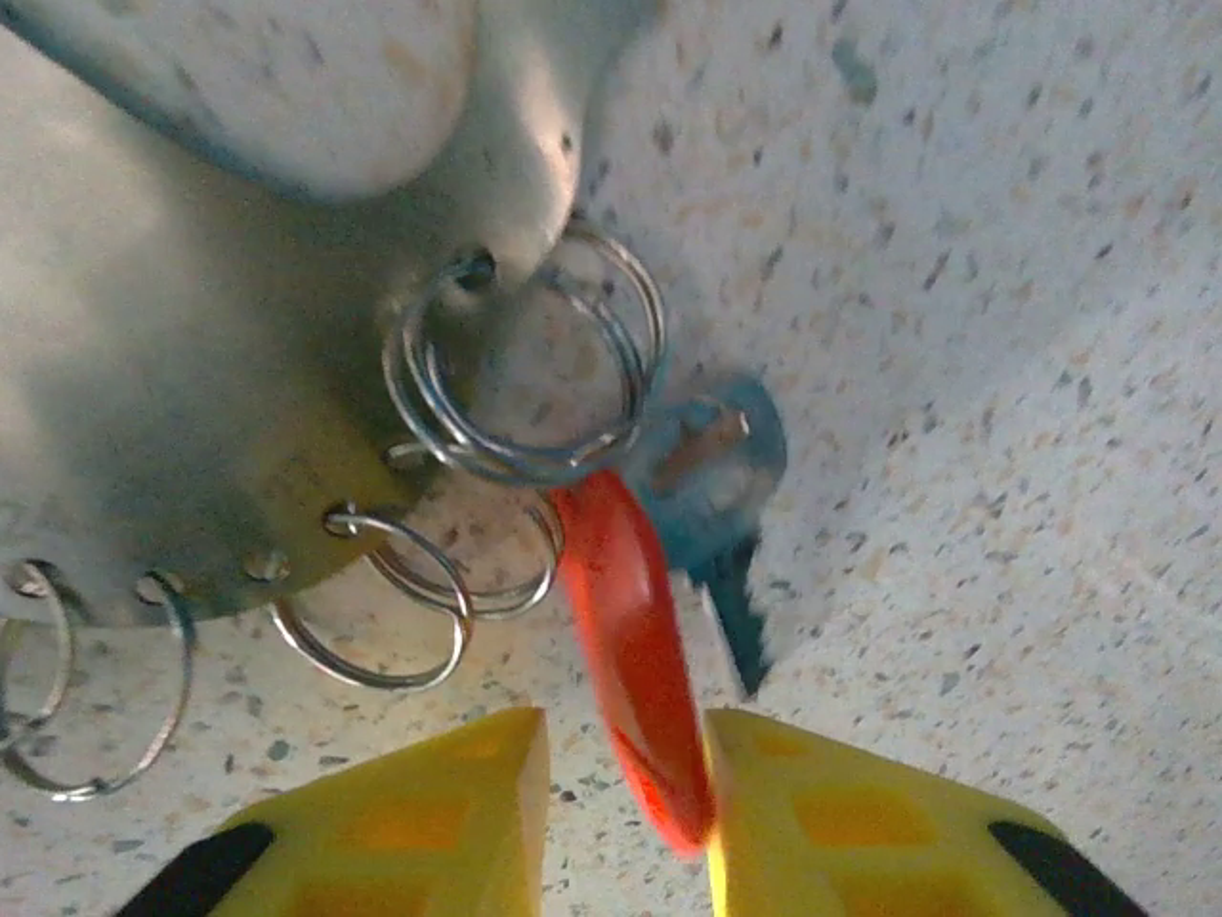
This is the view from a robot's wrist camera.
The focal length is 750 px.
1. What horizontal direction, left or right, takes the red-tagged key at (613, 564) to the curved silver plate at (193, 400) in this picture?
left
2. Assuming the red-tagged key at (613, 564) stays put, should the curved silver plate at (193, 400) be carried down or up in the picture to reach it?
down
